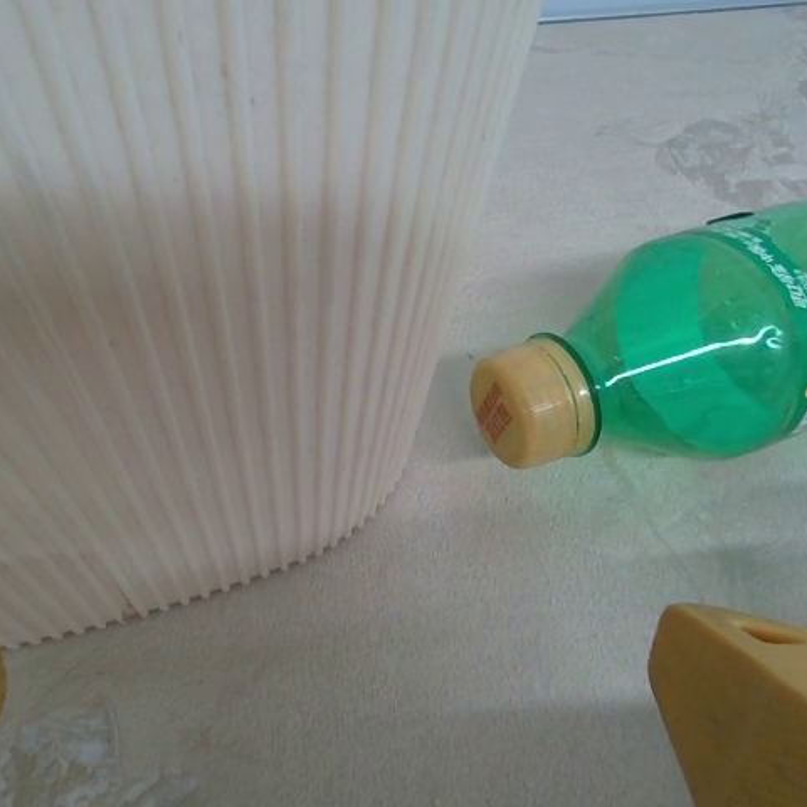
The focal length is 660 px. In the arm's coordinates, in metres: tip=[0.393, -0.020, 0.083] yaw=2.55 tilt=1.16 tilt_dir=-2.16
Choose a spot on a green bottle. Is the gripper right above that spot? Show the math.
Green bottle: pixel (725, 345)
Spot straight below the gripper: (325, 750)
Offset right in the image ≈ 0.093 m
Offset up in the image ≈ 0.072 m
Image right, in the arm's axes = (cos(yaw), sin(yaw)) = (cos(2.55), sin(2.55)) = (-0.830, 0.558)
Image up, in the arm's axes = (-sin(yaw), cos(yaw)) = (-0.558, -0.830)
Move = offset right · image right + offset up · image up = 0.093 · (-0.830, 0.558) + 0.072 · (-0.558, -0.830) = (-0.117, -0.008) m
Goal = tip + move = (0.393, -0.020) + (-0.117, -0.008) = (0.276, -0.028) m
Length of the move = √((-0.117)² + (-0.008)²) = 0.117 m
Lined up (within 0.02 m)? 0.117 ≥ 0.02, so no
